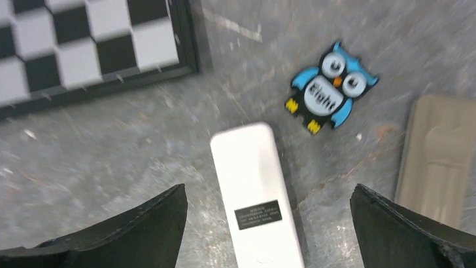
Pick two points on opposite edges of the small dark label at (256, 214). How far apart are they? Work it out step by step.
Physical size ≈ 3.6 cm
Endpoints: (237, 220), (279, 209)
Apparent size = √((279 − 237)² + (220 − 209)²) = 43 px
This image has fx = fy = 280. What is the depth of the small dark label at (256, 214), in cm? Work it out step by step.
Depth = focal length × physical size ÷ apparent size = 280 × 3.6 ÷ 43 = 23.4 cm
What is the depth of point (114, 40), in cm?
24.4
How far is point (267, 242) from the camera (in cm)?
23.0
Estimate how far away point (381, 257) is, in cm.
10.8
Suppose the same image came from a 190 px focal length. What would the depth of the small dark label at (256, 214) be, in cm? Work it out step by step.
Depth = focal length × physical size ÷ apparent size = 190 × 3.6 ÷ 43 = 15.9 cm
